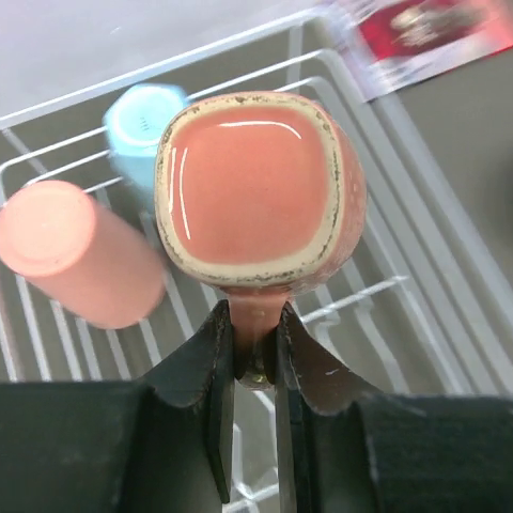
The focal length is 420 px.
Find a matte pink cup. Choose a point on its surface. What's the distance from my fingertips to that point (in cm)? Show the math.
Where the fingertips would meet: at (255, 311), depth ≈ 14.9 cm
Matte pink cup: at (56, 235), depth ≈ 24.2 cm
Forward = object depth − fingertip depth = 24.2 − 14.9 = 9.3 cm
Right of the fingertips ≈ -11.5 cm
Down from the fingertips ≈ -3.2 cm
Distance = √(forward² + right² + down²) = √(9.3² + (-11.5)² + (-3.2)²) = 15.1 cm
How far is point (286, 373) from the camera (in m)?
0.085
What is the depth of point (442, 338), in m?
0.373
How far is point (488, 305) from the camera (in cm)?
38.1
